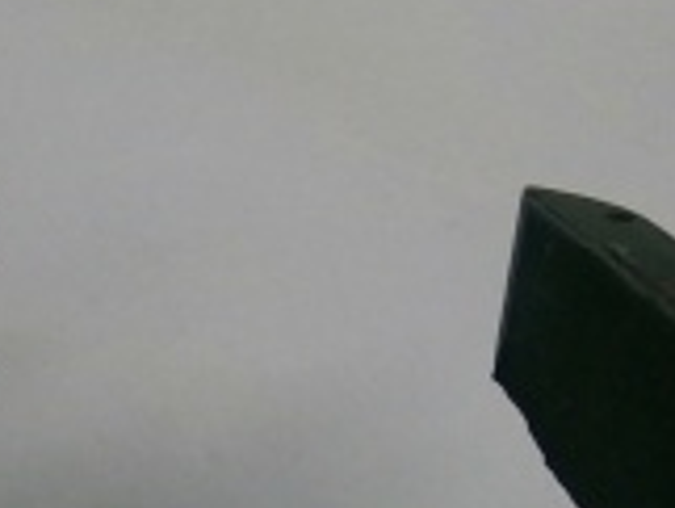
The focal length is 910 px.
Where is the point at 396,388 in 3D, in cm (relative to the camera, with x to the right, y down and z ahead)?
(1.0, 2.4, 16.7)

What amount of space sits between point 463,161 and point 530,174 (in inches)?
0.68

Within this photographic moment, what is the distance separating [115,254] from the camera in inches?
6.54

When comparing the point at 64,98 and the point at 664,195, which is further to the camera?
the point at 664,195

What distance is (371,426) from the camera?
0.159 metres

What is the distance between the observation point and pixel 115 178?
17.9 cm

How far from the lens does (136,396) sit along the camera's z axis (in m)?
0.146

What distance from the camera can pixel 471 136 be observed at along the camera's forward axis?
0.230 metres

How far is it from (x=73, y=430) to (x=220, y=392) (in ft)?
0.087

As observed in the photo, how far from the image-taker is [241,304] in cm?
16.8

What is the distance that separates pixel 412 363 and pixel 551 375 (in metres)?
0.068

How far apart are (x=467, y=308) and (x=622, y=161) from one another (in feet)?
0.261

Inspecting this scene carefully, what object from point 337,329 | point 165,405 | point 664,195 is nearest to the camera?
point 165,405

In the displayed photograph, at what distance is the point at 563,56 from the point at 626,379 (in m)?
0.196

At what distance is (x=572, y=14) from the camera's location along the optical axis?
0.292 m

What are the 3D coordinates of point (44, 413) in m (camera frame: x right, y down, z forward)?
(-0.047, 0.025, 0.138)

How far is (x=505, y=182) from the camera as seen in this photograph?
222mm

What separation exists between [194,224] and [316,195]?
0.099ft

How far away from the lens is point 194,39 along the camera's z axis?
8.70 inches

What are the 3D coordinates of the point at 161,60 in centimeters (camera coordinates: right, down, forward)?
(-4.1, -4.5, 21.0)

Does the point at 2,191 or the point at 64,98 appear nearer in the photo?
the point at 2,191

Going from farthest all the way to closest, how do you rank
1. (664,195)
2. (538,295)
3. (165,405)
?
(664,195), (165,405), (538,295)

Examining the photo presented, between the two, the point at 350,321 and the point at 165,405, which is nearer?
the point at 165,405
